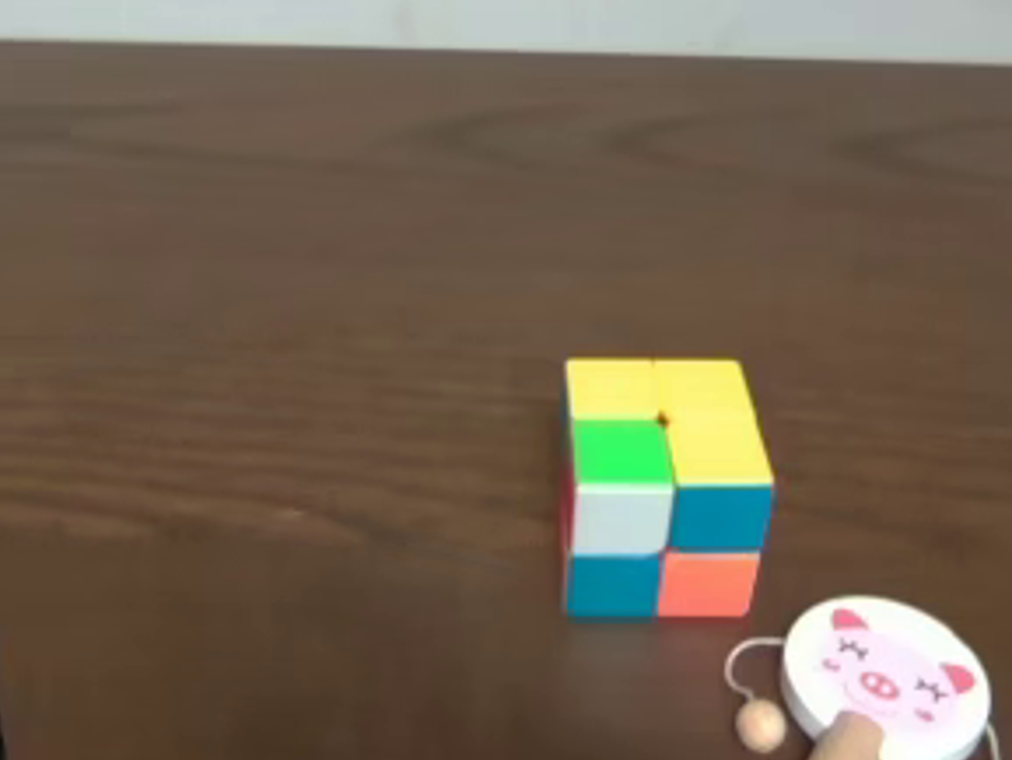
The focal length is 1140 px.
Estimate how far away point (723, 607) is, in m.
0.305
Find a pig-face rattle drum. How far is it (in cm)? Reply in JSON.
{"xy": [887, 688], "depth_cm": 27.7}
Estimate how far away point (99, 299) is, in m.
0.420
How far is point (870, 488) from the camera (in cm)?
35.0
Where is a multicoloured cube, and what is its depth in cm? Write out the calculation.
Pixel: (670, 488)
Endpoints: (668, 362), (668, 614)
Size in pixels = 614 - 362 = 252 px
True size ~ 6.7 cm
Depth = focal length * true size / size in pixels = 1140 * 6.7 / 252 = 30.3 cm
